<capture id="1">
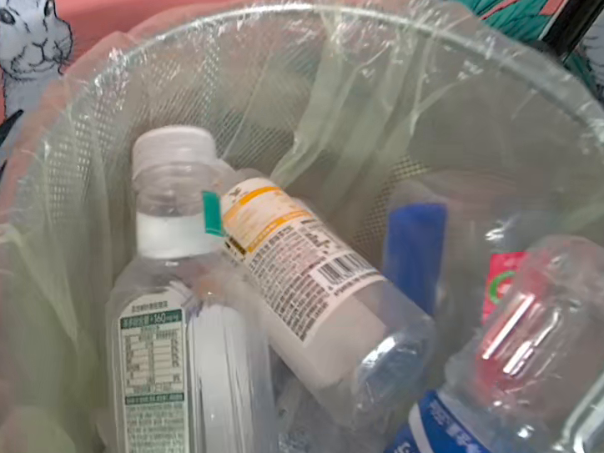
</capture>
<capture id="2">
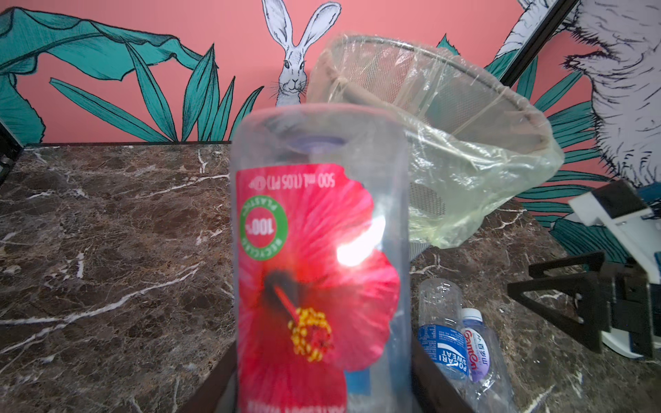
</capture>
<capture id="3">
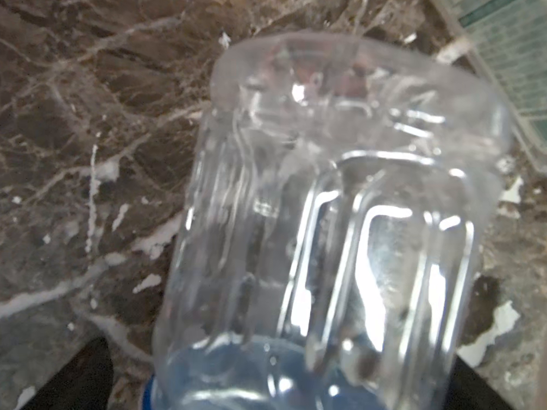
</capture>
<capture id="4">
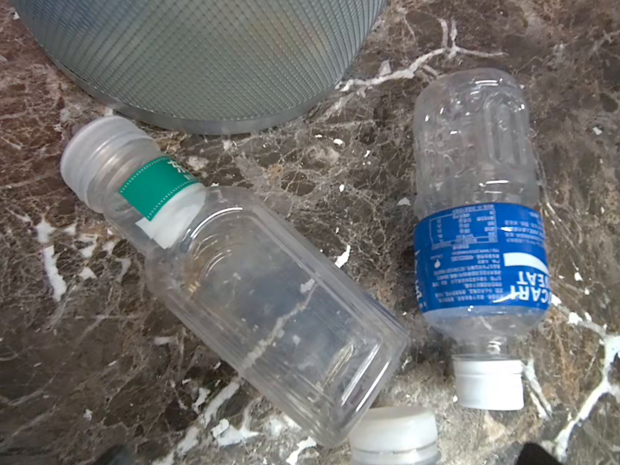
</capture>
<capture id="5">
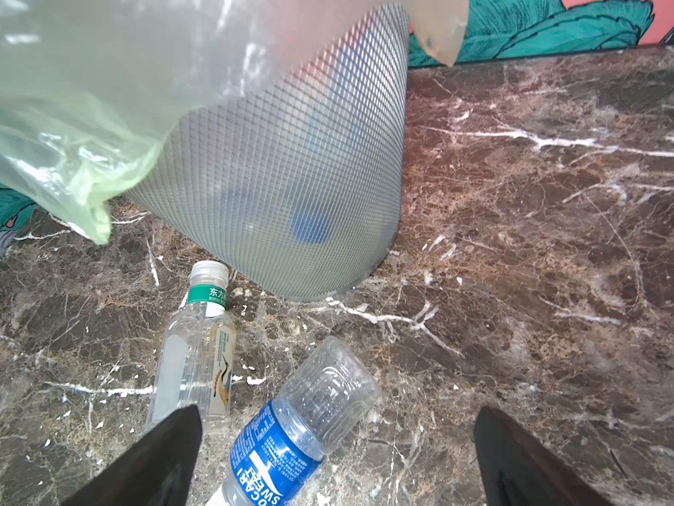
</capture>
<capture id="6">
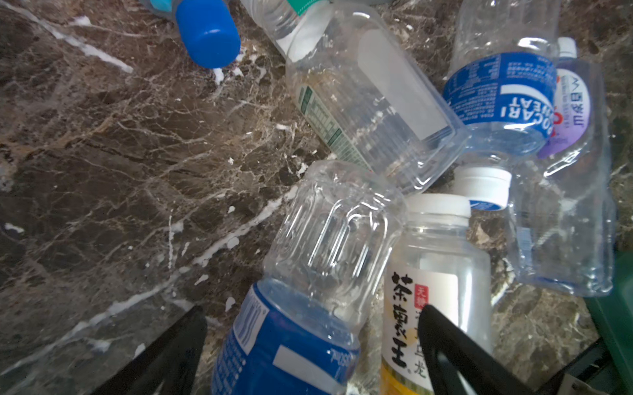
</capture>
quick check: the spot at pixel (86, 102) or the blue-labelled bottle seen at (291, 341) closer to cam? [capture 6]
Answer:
The blue-labelled bottle seen at (291, 341) is nearer the lens.
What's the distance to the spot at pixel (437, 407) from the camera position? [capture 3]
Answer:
Estimated at 92 millimetres.
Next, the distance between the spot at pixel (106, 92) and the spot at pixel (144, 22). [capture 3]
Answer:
The distance is about 23 millimetres.
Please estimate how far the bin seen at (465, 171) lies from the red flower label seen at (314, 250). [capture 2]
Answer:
The distance is about 162 millimetres.
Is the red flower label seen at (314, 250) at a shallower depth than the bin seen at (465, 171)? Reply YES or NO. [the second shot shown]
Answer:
YES.
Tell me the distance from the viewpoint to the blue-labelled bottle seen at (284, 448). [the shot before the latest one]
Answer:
Maybe 206 millimetres.
